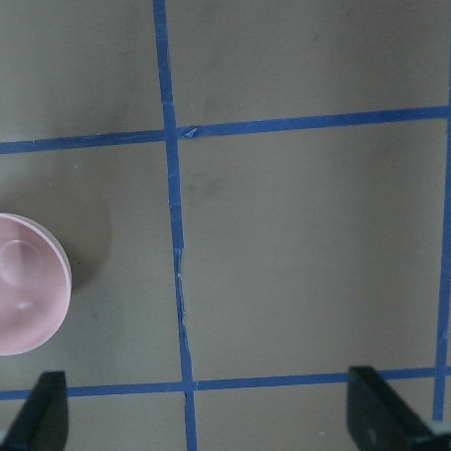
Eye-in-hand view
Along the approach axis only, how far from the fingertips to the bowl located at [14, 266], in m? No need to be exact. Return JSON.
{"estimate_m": 0.26}
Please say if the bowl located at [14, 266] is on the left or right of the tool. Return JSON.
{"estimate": "left"}
